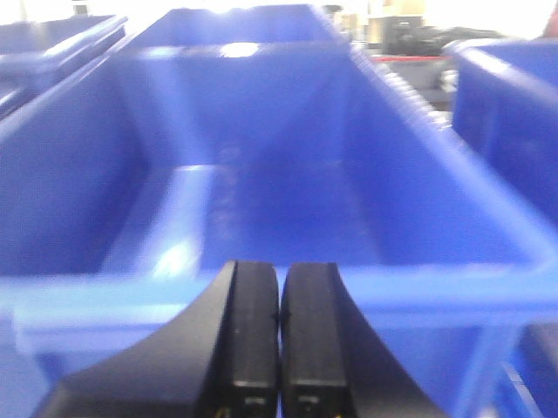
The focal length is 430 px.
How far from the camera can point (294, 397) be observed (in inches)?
2.88

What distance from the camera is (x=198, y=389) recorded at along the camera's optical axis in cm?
6.2

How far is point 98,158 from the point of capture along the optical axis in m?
0.505

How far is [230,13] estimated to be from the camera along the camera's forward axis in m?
0.988

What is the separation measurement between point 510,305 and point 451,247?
0.106 meters

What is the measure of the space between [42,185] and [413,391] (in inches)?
15.27

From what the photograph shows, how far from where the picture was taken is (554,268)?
0.188 metres

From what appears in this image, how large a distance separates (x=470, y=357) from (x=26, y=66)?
1.642ft

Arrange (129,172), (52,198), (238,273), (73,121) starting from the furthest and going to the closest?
(129,172) > (73,121) > (52,198) > (238,273)

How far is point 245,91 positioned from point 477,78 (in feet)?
0.956

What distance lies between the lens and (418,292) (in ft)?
0.588

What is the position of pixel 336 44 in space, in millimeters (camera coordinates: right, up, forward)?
(95, 199, 588)

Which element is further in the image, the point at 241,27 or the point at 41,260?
the point at 241,27

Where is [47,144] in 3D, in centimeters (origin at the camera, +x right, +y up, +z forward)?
(-20.2, 4.3, 40.0)

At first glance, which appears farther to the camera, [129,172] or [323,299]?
[129,172]

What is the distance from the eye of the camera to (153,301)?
0.580 ft

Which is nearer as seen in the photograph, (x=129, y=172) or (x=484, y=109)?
(x=484, y=109)

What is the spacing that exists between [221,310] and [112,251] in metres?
0.421

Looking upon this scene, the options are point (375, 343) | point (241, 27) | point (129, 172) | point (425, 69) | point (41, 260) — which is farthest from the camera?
point (425, 69)

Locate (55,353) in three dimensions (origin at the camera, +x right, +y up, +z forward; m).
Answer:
(-0.089, -0.068, 0.182)

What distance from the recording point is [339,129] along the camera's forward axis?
2.024ft

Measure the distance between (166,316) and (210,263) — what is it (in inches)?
10.90

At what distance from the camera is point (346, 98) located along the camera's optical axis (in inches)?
23.20
